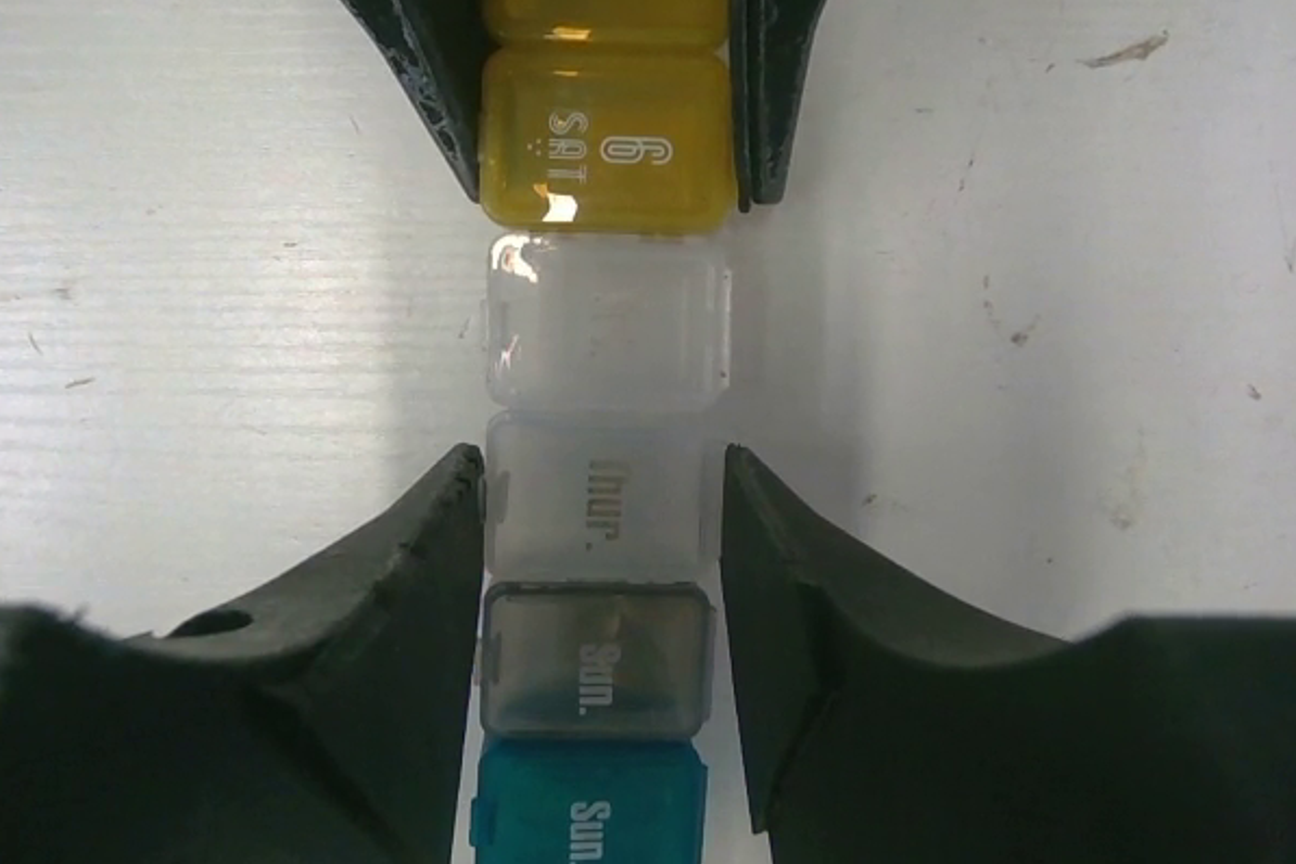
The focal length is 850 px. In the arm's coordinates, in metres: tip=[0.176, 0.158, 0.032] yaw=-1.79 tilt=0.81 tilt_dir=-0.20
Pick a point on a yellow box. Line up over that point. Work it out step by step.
Yellow box: at (606, 142)
Going straight down, the gripper lands at: (605, 466)
Error right in the picture ≈ 0.000 m
Error up in the picture ≈ 0.054 m
Picture right, in the arm's axes = (cos(yaw), sin(yaw)) = (cos(-1.79), sin(-1.79)) = (-0.217, -0.976)
Picture up, in the arm's axes = (-sin(yaw), cos(yaw)) = (0.976, -0.217)
Move = error right × picture right + error up × picture up = 0.000 × (-0.217, -0.976) + 0.054 × (0.976, -0.217) = (0.053, -0.012) m
New position = tip + move = (0.176, 0.158) + (0.053, -0.012) = (0.229, 0.146) m
Length of the move = √(0.053² + (-0.012)²) = 0.054 m
Lined up to begin with (within 0.02 m)? 0.054 ≥ 0.02, so no
